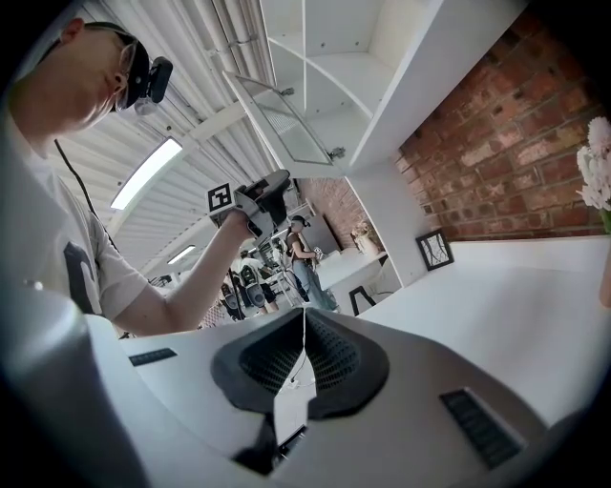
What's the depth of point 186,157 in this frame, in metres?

Approximately 1.482 metres.

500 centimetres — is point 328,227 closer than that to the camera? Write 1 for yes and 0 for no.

1

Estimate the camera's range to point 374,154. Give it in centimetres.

It's 43.2 centimetres away.

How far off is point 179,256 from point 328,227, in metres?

Looks like 4.114 metres.

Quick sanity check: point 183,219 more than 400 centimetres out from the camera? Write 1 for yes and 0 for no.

0

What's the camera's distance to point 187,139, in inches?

Depth: 43.9 inches.

